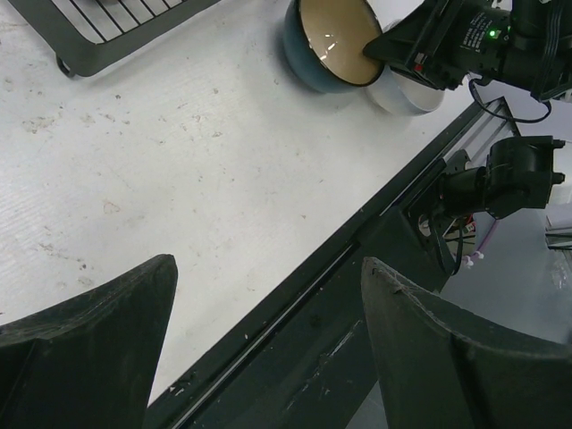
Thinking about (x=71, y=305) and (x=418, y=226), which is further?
(x=418, y=226)

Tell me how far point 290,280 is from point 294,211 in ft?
0.238

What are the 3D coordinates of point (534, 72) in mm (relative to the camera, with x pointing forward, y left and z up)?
(320, -206, 117)

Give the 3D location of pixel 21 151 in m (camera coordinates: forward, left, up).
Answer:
(0.275, 0.192, 0.046)

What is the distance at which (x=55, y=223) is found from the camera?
0.281 meters

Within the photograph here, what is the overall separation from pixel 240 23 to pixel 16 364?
417 millimetres

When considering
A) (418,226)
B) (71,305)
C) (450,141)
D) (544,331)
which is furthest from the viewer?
(544,331)

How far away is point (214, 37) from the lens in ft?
1.271

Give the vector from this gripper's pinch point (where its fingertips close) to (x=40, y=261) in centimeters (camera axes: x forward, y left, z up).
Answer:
(12.3, 16.9, -1.5)

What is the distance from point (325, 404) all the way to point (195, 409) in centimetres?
14.1

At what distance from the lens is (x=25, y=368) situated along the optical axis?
0.204 ft

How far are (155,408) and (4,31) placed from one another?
12.14 inches

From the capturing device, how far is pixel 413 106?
0.467 metres

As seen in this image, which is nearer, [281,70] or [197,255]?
[197,255]

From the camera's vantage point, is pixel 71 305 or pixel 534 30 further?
pixel 534 30

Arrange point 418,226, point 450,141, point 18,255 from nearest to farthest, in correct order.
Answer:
point 18,255 < point 418,226 < point 450,141

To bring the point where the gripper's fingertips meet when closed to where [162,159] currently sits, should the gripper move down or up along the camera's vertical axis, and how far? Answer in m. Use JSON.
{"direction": "up", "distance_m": 0.067}

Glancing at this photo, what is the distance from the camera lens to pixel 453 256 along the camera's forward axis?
1.846 feet

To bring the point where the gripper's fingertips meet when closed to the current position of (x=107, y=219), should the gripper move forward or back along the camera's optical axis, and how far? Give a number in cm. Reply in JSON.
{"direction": "forward", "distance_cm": 15.4}

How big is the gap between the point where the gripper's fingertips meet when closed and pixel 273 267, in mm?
240

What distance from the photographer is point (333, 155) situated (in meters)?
0.460

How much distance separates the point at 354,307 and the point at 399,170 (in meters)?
0.201

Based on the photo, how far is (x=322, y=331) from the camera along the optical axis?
407mm

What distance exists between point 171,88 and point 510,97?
25.93 inches

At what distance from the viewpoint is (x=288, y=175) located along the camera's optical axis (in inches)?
16.36

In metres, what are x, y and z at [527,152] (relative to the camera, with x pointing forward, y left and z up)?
(0.452, -0.282, 0.072)

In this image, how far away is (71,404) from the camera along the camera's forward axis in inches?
3.00
